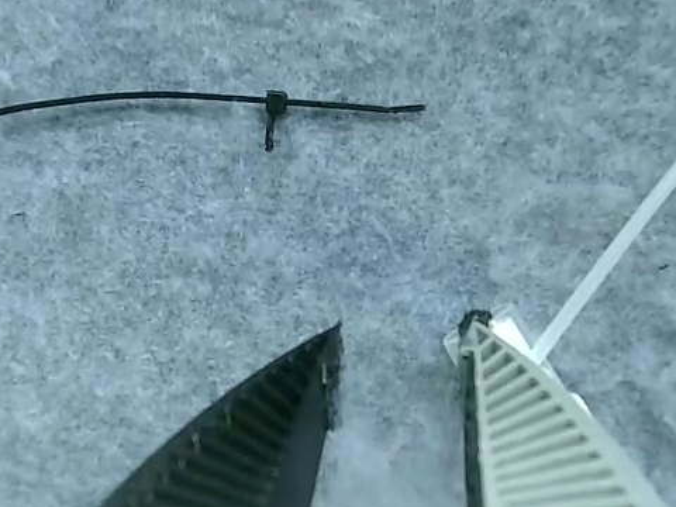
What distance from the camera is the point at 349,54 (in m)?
0.148

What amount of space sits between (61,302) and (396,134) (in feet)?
0.315

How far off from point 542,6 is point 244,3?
0.225 feet

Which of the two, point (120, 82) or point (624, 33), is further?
point (120, 82)

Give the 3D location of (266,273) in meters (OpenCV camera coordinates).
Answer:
(-0.017, 0.005, 0.156)

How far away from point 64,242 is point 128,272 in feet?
0.062

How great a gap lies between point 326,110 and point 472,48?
0.036m

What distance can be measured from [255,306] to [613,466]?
0.095 meters

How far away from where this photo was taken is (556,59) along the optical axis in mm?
140

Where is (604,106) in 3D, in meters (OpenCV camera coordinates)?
(0.059, -0.032, 0.139)

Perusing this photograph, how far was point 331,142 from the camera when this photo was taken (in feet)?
0.495

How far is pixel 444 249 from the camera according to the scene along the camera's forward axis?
0.147 m

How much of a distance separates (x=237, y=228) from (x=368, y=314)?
3.8 cm

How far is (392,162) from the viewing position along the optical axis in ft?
0.486

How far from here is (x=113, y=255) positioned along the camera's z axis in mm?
163

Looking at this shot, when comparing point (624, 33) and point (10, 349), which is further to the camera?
point (10, 349)

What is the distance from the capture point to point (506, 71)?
14.2 centimetres

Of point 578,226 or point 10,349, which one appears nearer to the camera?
point 578,226

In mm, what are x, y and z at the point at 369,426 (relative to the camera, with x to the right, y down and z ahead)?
(8, 42, 154)

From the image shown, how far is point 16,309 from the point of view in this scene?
0.169 metres

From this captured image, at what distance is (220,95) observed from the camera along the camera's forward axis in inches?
6.03
